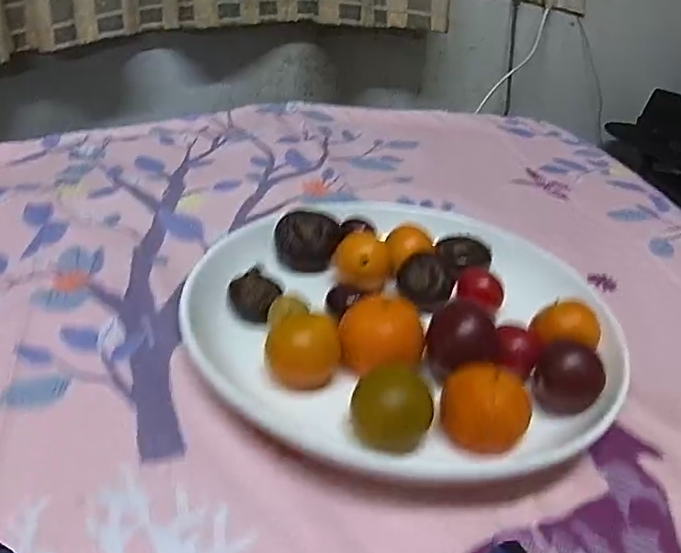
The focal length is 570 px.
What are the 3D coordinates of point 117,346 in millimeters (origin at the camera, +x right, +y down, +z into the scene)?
(-128, 38, 307)

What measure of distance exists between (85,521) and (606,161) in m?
0.69

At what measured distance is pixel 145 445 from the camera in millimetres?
248

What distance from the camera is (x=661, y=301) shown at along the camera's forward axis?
0.40 meters

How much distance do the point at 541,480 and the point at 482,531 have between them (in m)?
0.05

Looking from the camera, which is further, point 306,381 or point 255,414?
point 306,381

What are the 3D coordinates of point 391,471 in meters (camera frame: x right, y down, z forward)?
(0.021, 0.074, 0.208)

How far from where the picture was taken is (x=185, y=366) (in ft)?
0.96

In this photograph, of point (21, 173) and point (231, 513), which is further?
point (21, 173)

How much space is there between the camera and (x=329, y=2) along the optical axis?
0.89m

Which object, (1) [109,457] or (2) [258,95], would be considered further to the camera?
(2) [258,95]

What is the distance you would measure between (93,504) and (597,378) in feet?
0.82

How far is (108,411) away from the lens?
264 millimetres

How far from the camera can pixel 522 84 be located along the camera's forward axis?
1.22 meters

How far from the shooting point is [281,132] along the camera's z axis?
0.60 m

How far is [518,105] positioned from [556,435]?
113.9cm

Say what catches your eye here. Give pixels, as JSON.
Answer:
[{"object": "round white ceramic plate", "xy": [221, 349]}]

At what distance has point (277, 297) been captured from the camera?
325 mm
